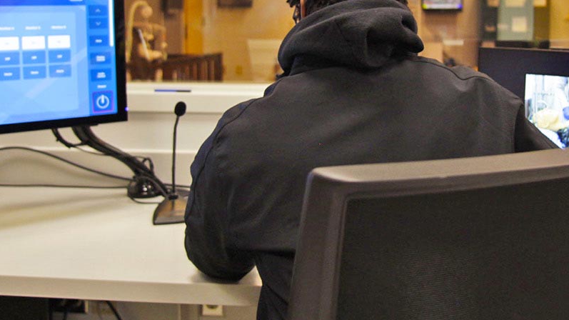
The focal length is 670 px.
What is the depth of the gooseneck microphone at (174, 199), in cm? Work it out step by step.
Opposite edges: (185, 102), (160, 225)
Real size across the view ≈ 27.5 cm
Size in the image = √((185 - 160)² + (225 - 102)²) = 126 px
Distance = focal length × real size / size in the image = 670 × 27.5 / 126 = 146.2 cm
